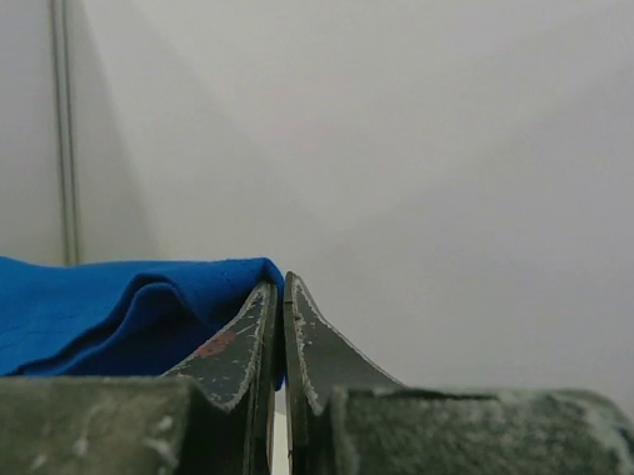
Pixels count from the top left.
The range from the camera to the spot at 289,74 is 0.82 m.
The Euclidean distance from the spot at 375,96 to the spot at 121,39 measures 0.53 m.
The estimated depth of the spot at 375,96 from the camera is 0.77 m.
